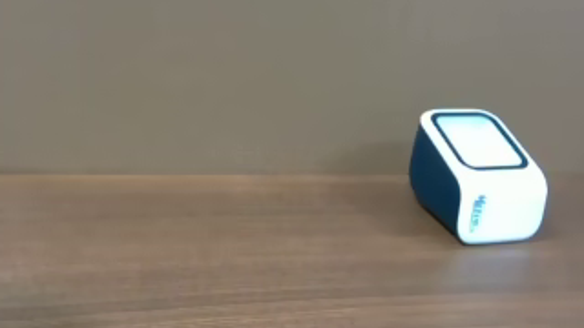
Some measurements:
(1) What would you say the width of the white rounded scanner box is? Round it.
Solution: 12 cm
